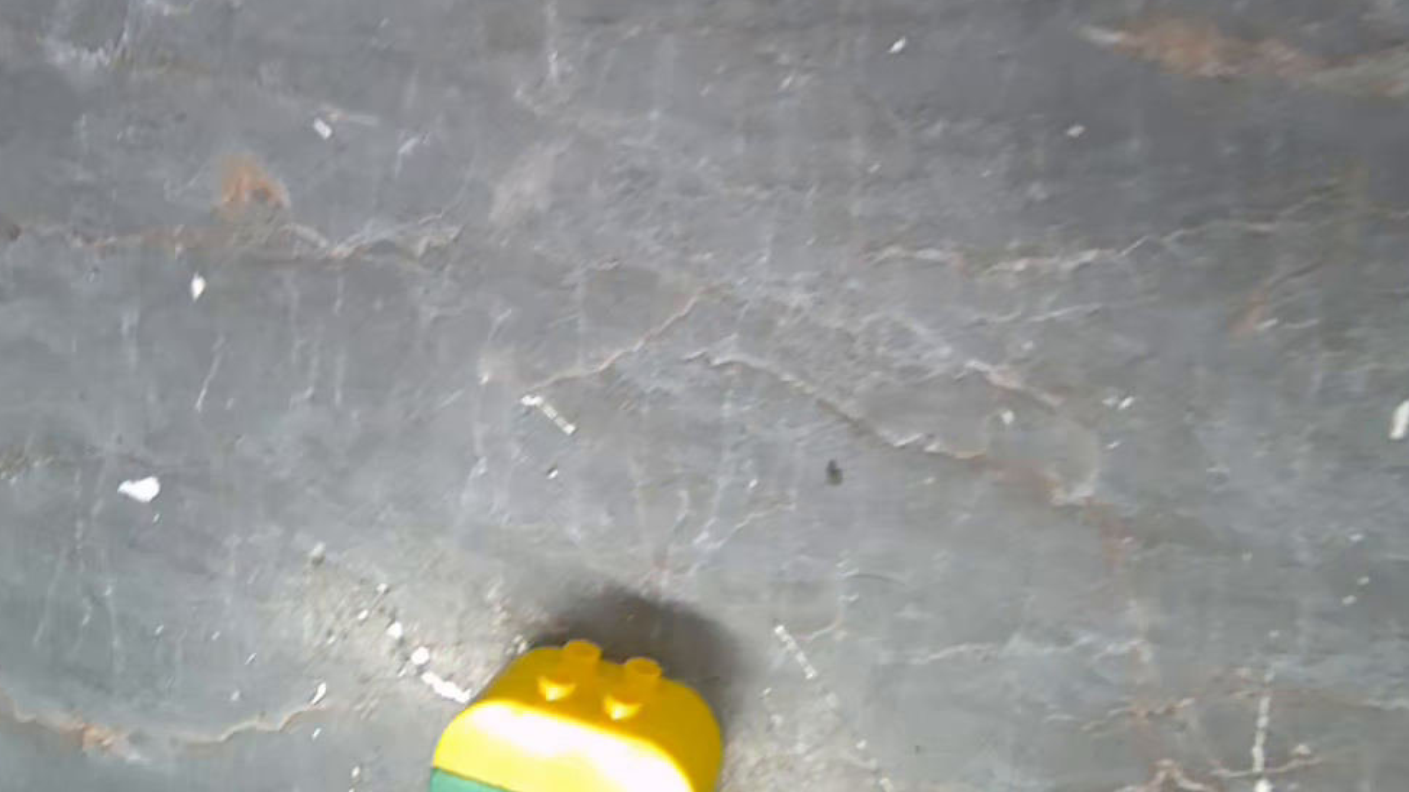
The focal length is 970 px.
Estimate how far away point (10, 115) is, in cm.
26.3
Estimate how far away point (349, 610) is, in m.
0.258
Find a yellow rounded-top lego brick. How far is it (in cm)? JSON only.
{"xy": [595, 736], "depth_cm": 22.0}
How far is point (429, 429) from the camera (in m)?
0.254
